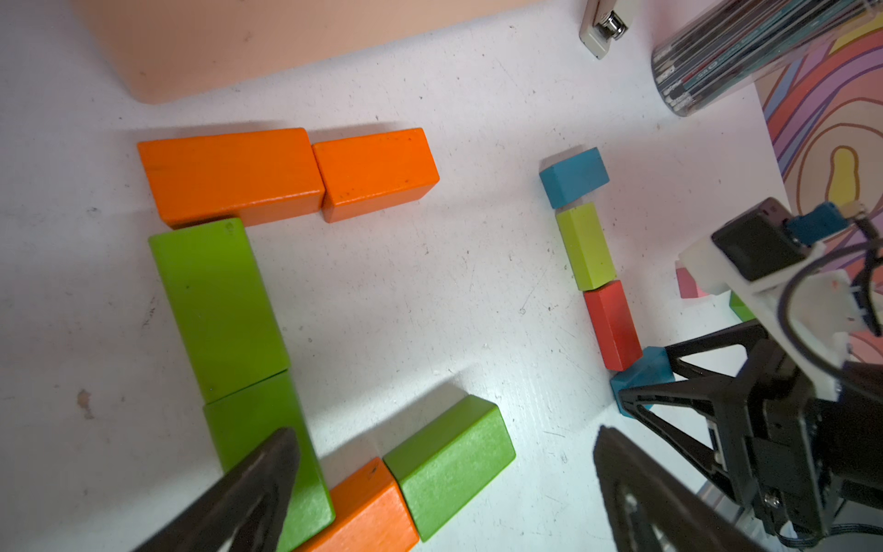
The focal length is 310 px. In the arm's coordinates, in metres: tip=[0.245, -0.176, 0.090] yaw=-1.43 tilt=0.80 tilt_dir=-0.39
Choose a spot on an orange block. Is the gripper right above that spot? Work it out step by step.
Orange block: pixel (249, 175)
Going straight down, the gripper lands at: (376, 401)
Error right in the image ≈ -0.064 m
Error up in the image ≈ 0.091 m
Image right, in the arm's axes = (cos(yaw), sin(yaw)) = (cos(-1.43), sin(-1.43)) = (0.140, -0.990)
Image up, in the arm's axes = (-sin(yaw), cos(yaw)) = (0.990, 0.140)
Move = error right × image right + error up × image up = -0.064 × (0.140, -0.990) + 0.091 × (0.990, 0.140) = (0.081, 0.076) m
New position = tip + move = (0.245, -0.176) + (0.081, 0.076) = (0.326, -0.100) m
Distance to move = √(0.081² + 0.076²) = 0.111 m
Lined up (within 0.02 m)? 0.111 ≥ 0.02, so no
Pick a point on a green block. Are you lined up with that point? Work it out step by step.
Green block: pixel (455, 455)
Going straight down, the gripper lands at: (376, 401)
Error right in the image ≈ 0.031 m
Error up in the image ≈ -0.021 m
Image right, in the arm's axes = (cos(yaw), sin(yaw)) = (cos(-1.43), sin(-1.43)) = (0.140, -0.990)
Image up, in the arm's axes = (-sin(yaw), cos(yaw)) = (0.990, 0.140)
Move = error right × image right + error up × image up = 0.031 × (0.140, -0.990) + (-0.021) × (0.990, 0.140) = (-0.016, -0.034) m
New position = tip + move = (0.245, -0.176) + (-0.016, -0.034) = (0.229, -0.210) m
Distance to move = √((-0.016)² + (-0.034)²) = 0.038 m
Lined up (within 0.02 m)? 0.038 ≥ 0.02, so no
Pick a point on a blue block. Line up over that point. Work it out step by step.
Blue block: pixel (577, 175)
Going straight down, the gripper lands at: (376, 401)
Error right in the image ≈ 0.144 m
Error up in the image ≈ 0.143 m
Image right, in the arm's axes = (cos(yaw), sin(yaw)) = (cos(-1.43), sin(-1.43)) = (0.140, -0.990)
Image up, in the arm's axes = (-sin(yaw), cos(yaw)) = (0.990, 0.140)
Move = error right × image right + error up × image up = 0.144 × (0.140, -0.990) + 0.143 × (0.990, 0.140) = (0.162, -0.123) m
New position = tip + move = (0.245, -0.176) + (0.162, -0.123) = (0.407, -0.299) m
Distance to move = √(0.162² + (-0.123)²) = 0.203 m
Lined up before moving (within 0.02 m)? 0.203 ≥ 0.02, so no
